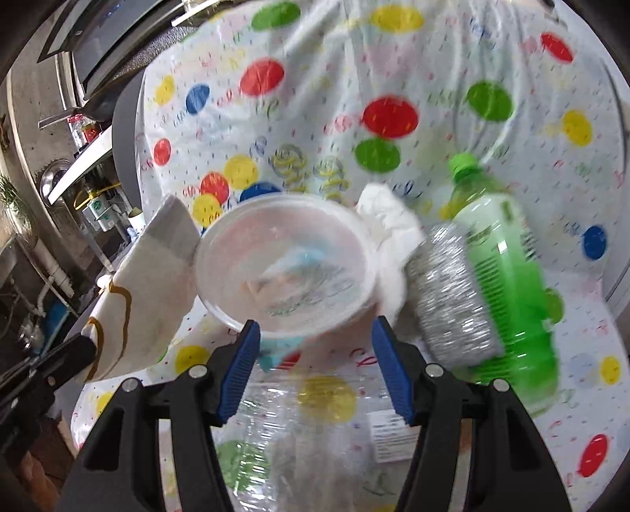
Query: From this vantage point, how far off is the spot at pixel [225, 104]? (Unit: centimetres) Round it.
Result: 20
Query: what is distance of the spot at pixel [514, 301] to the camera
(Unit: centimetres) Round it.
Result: 11
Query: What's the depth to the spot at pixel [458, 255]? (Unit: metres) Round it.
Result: 0.13
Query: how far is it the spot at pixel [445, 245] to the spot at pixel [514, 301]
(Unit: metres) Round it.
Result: 0.06
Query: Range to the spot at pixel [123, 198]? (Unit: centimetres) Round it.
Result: 115
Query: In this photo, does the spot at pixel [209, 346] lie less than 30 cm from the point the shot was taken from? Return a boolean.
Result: True
